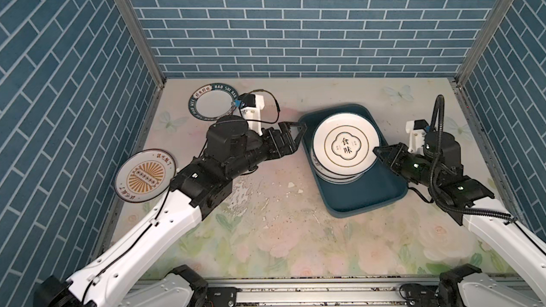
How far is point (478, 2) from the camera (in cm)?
103.8
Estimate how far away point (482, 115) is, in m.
1.15
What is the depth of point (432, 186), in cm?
62.1
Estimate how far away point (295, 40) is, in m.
1.15
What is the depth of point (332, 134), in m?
0.88
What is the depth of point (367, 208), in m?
0.83
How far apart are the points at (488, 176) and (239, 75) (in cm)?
95.7
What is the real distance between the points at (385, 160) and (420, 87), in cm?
60.5
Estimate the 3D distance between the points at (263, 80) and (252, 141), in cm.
66.0
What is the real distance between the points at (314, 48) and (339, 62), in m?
0.12
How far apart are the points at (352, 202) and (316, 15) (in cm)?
61.1
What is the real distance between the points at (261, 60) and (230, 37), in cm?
15.3
